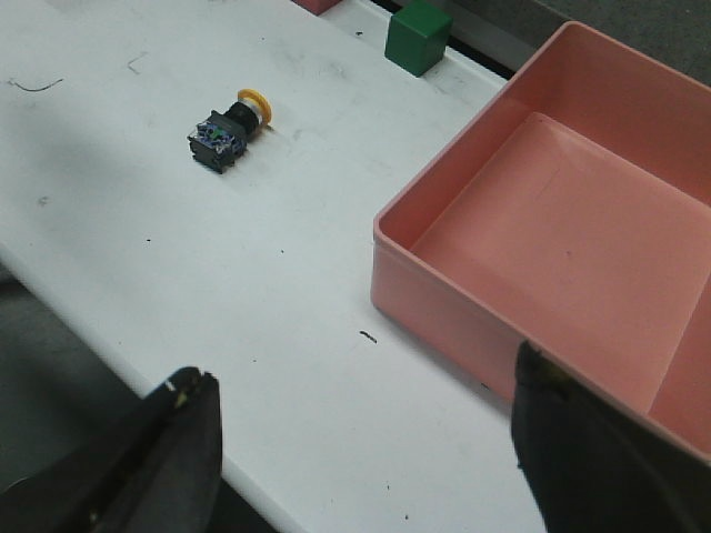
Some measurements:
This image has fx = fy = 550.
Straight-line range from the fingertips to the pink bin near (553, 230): 423 mm.
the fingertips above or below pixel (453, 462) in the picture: Above.
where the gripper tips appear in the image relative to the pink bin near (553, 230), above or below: Below.
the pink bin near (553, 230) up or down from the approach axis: Down.
